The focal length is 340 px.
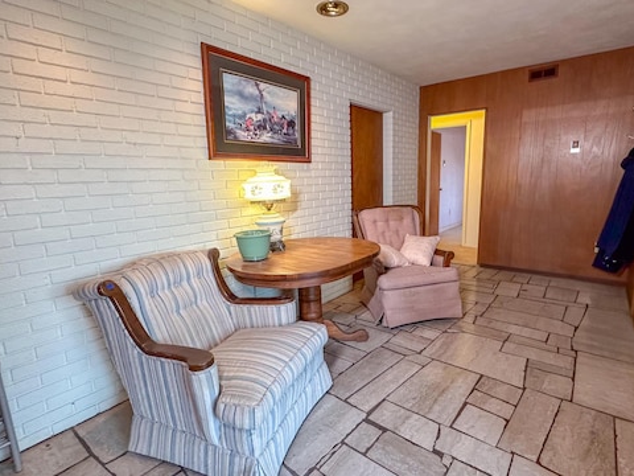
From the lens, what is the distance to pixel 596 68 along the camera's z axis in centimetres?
334

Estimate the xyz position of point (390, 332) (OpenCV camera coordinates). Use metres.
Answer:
(0.60, 0.77, 2.73)

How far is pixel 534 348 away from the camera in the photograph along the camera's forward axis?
2359 mm

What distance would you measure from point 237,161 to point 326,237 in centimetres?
101

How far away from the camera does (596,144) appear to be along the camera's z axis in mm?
3433

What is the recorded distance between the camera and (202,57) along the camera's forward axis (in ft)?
7.35

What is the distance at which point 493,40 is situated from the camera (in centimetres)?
298

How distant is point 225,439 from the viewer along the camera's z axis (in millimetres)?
1410

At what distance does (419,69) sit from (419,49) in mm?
660

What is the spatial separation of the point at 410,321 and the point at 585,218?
2526mm

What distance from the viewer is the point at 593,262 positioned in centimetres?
354

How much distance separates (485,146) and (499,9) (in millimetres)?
2000

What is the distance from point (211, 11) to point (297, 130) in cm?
99

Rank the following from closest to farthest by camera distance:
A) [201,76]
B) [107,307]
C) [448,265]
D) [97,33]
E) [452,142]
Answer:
[107,307], [97,33], [201,76], [448,265], [452,142]

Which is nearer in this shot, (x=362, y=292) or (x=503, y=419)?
(x=503, y=419)

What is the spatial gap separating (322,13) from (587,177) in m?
3.23

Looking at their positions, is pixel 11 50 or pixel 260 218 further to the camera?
pixel 260 218

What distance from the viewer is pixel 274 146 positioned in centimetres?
272

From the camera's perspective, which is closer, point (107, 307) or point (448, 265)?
point (107, 307)

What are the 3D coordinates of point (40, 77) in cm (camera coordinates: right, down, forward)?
(-128, -75, 167)

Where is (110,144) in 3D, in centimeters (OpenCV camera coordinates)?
(-110, -50, 190)

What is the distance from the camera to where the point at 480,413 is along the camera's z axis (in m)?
1.75

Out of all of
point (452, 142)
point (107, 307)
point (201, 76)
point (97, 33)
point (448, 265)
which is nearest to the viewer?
point (107, 307)
